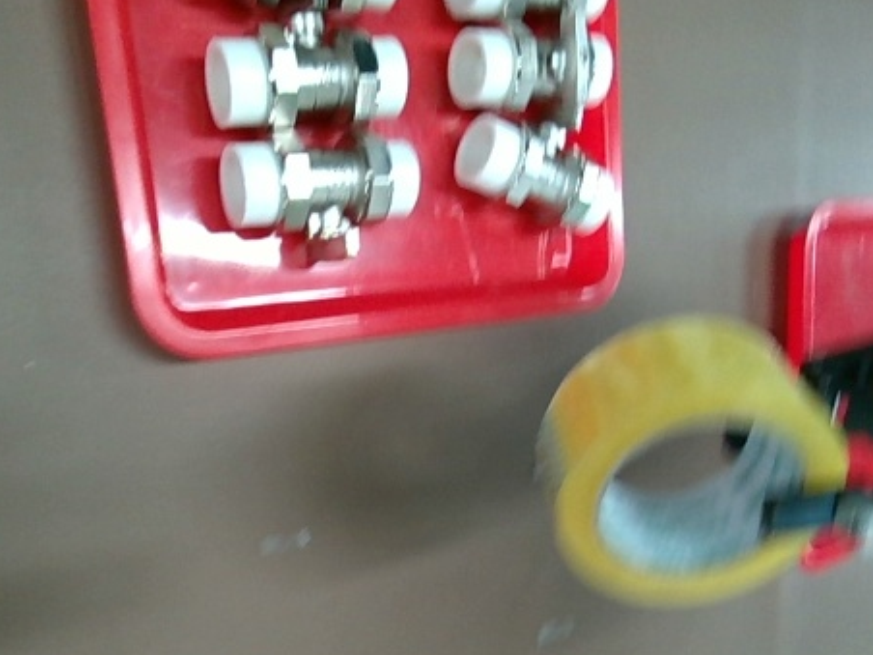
the tape seen at (x=690, y=545)_width: 0.122 m.
distance camera to the tape seen at (x=690, y=545): 0.358 m.
